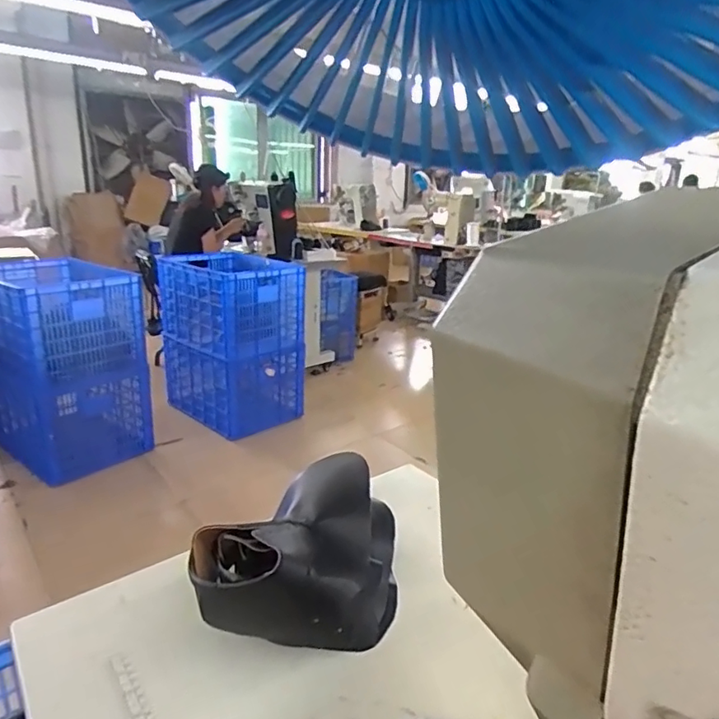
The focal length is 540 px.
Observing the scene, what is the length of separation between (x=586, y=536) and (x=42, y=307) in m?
2.234

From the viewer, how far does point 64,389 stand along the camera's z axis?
2.255 metres

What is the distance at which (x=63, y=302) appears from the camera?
79.25 inches

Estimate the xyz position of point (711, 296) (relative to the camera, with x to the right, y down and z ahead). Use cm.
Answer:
(6.3, -1.1, 9.5)

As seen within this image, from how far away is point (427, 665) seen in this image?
0.507 meters

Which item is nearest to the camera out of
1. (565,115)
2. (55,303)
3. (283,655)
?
(565,115)

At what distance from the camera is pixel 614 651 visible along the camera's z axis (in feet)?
0.426

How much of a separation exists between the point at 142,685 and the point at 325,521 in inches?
8.33

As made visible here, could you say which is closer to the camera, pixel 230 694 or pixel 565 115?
pixel 565 115

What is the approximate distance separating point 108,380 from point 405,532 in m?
1.943

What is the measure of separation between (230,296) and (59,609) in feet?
6.529

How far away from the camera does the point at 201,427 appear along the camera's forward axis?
2.775 meters

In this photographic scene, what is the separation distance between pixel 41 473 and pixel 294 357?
121.7 cm

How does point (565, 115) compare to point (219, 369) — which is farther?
point (219, 369)

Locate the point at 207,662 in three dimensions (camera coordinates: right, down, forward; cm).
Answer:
(-14.2, 28.3, 51.3)

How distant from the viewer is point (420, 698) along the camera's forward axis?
476 mm

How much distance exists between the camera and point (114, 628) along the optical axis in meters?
0.540

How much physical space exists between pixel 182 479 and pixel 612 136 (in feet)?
7.339

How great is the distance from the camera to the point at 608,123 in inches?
5.17

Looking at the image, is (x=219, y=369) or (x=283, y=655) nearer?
(x=283, y=655)

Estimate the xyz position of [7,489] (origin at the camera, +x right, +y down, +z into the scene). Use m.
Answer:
(-1.314, 0.486, 2.060)

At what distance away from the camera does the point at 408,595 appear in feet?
1.933

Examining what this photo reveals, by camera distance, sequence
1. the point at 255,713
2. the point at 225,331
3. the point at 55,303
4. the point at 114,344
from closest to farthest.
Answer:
the point at 255,713 → the point at 55,303 → the point at 114,344 → the point at 225,331
